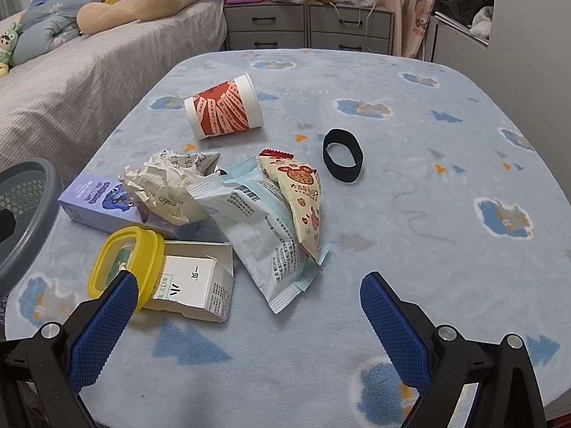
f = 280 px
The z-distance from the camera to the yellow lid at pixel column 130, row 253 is 18.9 cm.
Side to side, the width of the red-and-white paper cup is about 8.1 cm.
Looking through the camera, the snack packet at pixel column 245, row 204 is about 18.6 cm away.
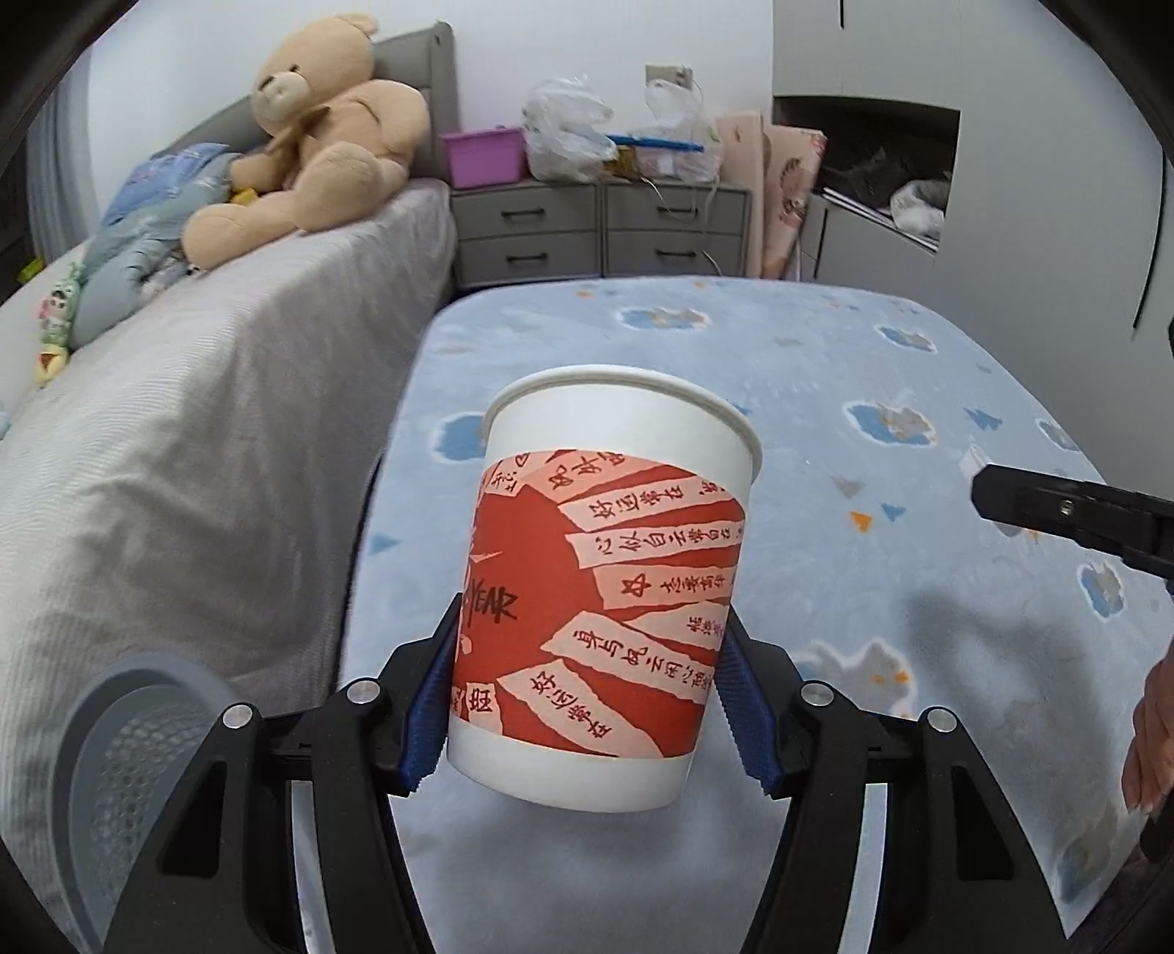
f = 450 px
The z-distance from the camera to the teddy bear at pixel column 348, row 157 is 58.3 cm.
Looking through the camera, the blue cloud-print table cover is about 19.3 cm away.
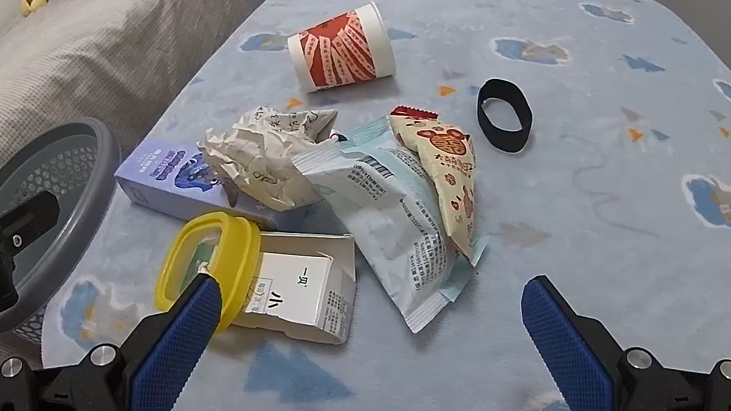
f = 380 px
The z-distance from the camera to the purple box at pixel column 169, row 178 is 22.7 cm.
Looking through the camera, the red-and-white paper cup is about 29.2 cm away.
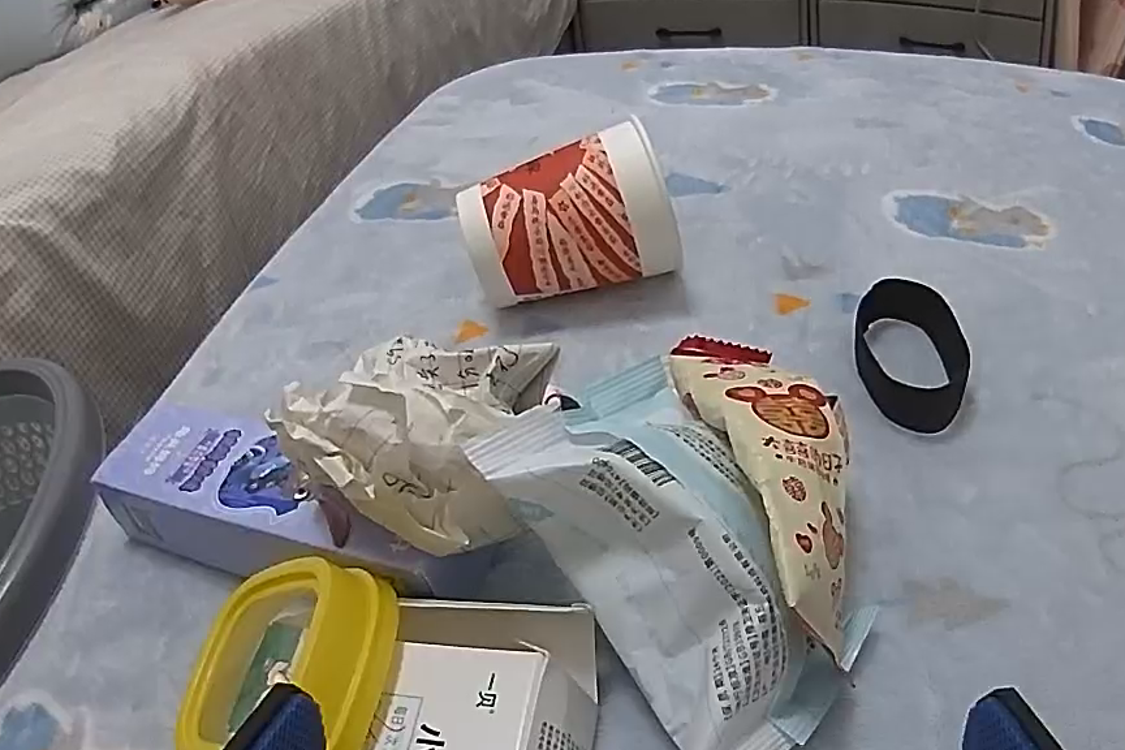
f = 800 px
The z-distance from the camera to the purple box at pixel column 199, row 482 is 23.1 cm.
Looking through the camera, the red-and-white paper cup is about 29.6 cm away.
